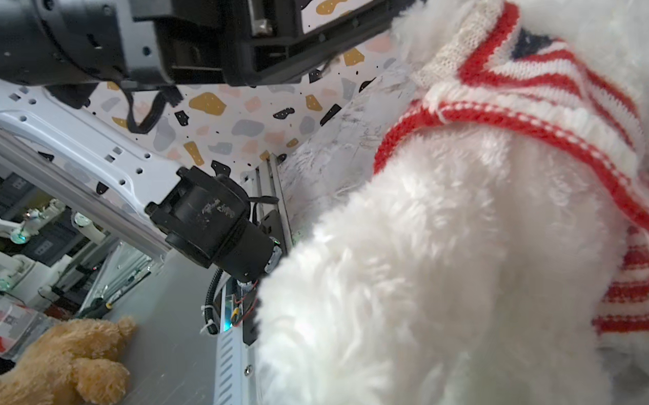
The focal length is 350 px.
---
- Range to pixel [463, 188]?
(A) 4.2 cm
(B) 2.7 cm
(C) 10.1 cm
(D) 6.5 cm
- C
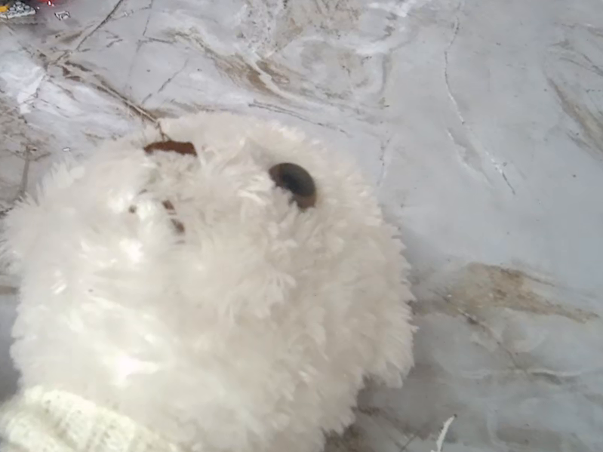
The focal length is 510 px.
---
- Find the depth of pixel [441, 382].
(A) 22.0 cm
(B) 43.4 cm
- A
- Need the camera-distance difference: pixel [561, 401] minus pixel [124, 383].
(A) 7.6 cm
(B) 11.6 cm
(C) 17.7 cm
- B
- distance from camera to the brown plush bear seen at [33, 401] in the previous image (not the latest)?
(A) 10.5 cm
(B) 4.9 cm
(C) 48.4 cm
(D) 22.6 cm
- C
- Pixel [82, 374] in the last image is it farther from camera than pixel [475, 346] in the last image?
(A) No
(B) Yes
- A
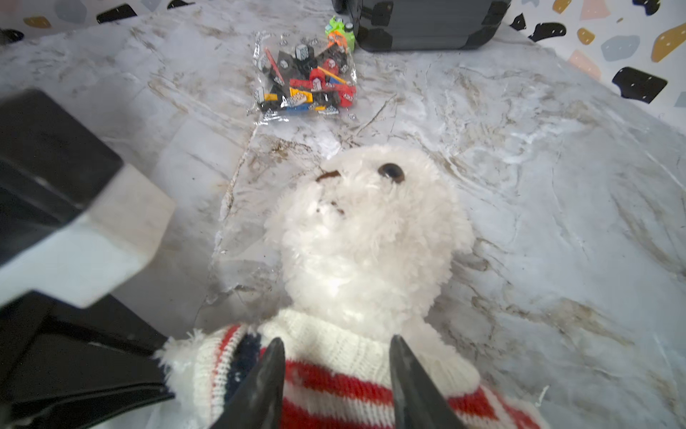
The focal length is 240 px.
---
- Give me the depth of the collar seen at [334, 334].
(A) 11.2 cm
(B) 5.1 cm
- A
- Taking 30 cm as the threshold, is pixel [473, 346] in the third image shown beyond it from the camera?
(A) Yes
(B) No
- B
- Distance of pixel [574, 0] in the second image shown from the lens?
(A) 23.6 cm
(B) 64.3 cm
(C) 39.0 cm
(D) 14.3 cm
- C
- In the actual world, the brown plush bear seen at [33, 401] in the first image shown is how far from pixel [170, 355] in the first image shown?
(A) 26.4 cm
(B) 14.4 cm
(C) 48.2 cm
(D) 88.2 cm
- B
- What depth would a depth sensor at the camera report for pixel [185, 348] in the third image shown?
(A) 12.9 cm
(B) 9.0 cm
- A
